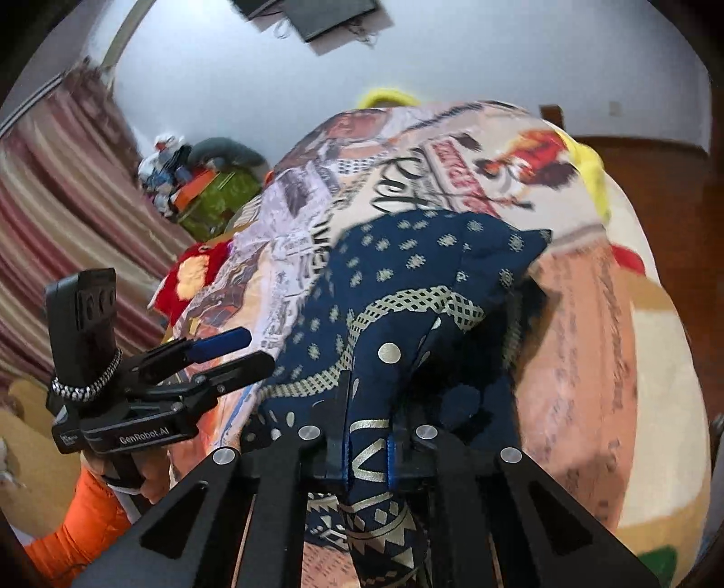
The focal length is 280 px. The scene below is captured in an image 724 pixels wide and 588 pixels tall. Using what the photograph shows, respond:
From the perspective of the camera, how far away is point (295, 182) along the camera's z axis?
2.119 ft

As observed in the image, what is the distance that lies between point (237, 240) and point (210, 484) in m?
0.698

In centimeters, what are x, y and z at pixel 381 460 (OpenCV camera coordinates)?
(0.6, 5.2, 8.4)

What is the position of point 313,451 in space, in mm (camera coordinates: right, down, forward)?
(-16, 46, 79)

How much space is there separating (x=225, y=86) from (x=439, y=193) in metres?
1.633

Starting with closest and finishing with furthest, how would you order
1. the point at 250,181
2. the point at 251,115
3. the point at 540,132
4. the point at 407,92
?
the point at 540,132 → the point at 407,92 → the point at 251,115 → the point at 250,181

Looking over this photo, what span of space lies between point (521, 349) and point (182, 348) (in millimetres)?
275

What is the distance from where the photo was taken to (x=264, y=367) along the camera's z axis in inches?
6.46

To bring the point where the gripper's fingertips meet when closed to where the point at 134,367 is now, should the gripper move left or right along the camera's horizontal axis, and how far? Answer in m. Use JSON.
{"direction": "left", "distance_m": 0.176}

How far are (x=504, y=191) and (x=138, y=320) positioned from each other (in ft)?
6.285

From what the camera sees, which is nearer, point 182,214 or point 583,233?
point 583,233

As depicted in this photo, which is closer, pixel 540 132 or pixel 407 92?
pixel 540 132

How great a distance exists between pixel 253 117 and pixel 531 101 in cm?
155.3

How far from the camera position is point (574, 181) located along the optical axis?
10.43 inches

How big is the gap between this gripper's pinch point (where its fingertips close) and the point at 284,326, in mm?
356

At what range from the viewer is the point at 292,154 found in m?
0.719

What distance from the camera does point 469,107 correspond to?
0.467 m

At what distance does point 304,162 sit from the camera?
0.668 m

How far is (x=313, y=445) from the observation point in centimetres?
7.8

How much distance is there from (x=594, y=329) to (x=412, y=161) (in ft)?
1.241

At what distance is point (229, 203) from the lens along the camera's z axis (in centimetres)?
148.8

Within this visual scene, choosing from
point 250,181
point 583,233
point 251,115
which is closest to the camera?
point 583,233

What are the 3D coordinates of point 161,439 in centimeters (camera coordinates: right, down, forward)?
(-10.4, 6.9, 10.2)

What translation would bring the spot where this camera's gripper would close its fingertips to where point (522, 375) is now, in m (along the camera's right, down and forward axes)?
(0.121, 0.018, 0.057)

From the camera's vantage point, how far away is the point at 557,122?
1.730ft

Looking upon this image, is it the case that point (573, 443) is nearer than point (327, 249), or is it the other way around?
point (573, 443)

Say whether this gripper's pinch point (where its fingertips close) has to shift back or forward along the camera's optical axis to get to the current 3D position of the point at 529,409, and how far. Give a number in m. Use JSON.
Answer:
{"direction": "forward", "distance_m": 0.040}
